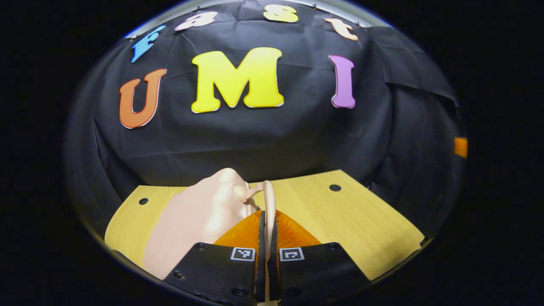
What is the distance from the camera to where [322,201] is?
459 mm

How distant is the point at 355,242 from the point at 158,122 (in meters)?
0.853

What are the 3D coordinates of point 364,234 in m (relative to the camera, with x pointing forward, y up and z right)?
(0.273, -0.273, 0.286)

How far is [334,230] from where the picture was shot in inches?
12.66

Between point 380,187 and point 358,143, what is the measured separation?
0.420 metres

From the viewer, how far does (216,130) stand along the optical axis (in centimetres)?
47.7

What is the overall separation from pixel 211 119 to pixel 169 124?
0.634ft

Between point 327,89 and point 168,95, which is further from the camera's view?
point 327,89

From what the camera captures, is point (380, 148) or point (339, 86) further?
point (380, 148)

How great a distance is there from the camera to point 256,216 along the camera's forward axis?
12.4cm

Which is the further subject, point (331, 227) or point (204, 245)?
point (331, 227)

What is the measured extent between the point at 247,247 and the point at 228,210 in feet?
0.269

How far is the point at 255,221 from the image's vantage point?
0.367 feet

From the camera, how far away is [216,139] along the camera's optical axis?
19.25 inches

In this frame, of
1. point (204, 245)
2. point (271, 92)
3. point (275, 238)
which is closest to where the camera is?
point (204, 245)

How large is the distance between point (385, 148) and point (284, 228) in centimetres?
88.0

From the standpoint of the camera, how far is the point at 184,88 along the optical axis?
1.268 ft

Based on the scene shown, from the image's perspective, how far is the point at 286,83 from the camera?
0.461m

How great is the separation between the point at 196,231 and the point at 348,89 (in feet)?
2.531

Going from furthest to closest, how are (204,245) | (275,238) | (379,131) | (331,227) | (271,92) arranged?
(379,131), (271,92), (331,227), (275,238), (204,245)

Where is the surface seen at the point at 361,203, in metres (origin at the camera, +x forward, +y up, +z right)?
(0.416, -0.209, 0.351)

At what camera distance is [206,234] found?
0.352 feet

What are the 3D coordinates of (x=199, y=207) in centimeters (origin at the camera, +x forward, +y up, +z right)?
(14.0, -7.1, -8.9)
